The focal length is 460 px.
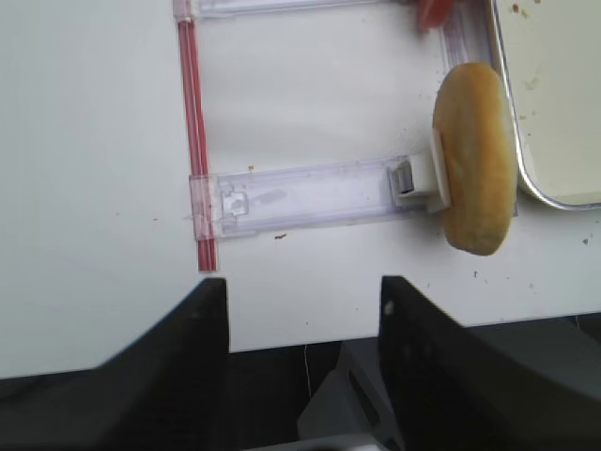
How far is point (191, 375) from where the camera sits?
0.280 feet

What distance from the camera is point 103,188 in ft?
0.92

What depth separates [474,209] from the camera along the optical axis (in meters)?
0.20

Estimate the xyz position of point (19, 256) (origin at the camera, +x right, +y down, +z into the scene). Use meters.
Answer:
(-0.167, 0.031, 0.273)

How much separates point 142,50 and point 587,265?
304 mm

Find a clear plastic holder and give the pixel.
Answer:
(310, 195)

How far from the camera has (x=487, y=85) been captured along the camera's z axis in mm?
197

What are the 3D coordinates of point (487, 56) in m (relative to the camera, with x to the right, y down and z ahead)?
(0.117, -0.092, 0.291)

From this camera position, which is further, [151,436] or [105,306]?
[105,306]

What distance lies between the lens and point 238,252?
0.28 meters

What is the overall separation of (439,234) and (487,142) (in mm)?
104

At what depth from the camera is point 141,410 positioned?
6.2cm

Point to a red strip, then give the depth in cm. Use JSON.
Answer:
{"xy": [193, 142], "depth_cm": 28.3}

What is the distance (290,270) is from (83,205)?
0.13m

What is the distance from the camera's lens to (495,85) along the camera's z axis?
7.73 inches

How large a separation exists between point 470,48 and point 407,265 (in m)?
0.14

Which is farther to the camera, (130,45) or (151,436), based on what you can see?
(130,45)

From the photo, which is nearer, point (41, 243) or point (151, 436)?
point (151, 436)

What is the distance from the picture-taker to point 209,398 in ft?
0.33
